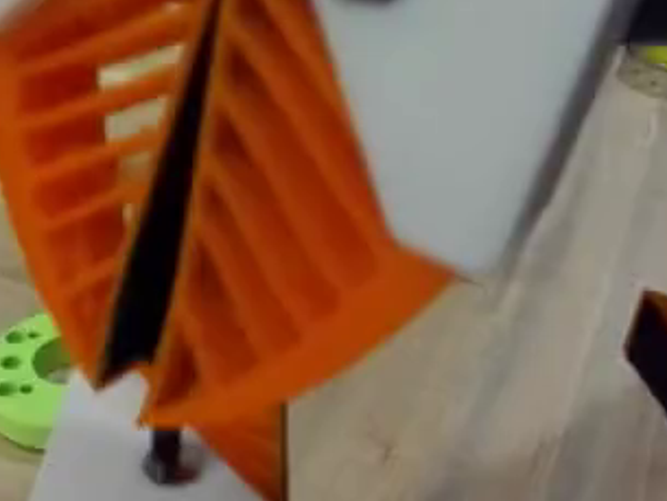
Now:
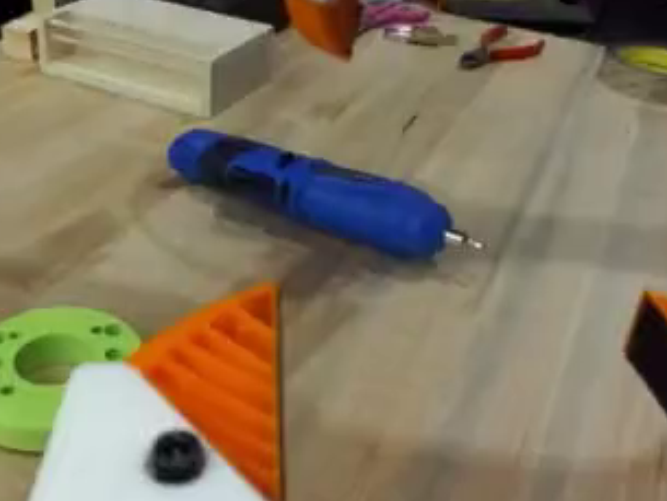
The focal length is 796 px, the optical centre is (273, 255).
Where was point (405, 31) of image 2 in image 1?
hidden
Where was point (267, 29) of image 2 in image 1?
hidden
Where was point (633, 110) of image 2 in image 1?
[653, 109]
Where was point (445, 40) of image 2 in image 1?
hidden
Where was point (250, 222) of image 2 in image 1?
hidden
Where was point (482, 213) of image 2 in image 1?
hidden
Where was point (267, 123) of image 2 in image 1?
hidden
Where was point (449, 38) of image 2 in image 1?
hidden
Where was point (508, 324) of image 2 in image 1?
[525, 325]
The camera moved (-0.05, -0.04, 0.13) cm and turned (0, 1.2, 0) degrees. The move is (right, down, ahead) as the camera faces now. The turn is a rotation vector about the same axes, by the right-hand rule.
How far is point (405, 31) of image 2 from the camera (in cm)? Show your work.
Same point in image 1: hidden, so can't triangulate
Depth ≈ 88.6 cm
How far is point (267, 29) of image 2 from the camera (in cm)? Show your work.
Same point in image 1: hidden, so can't triangulate
Depth ≈ 72.4 cm
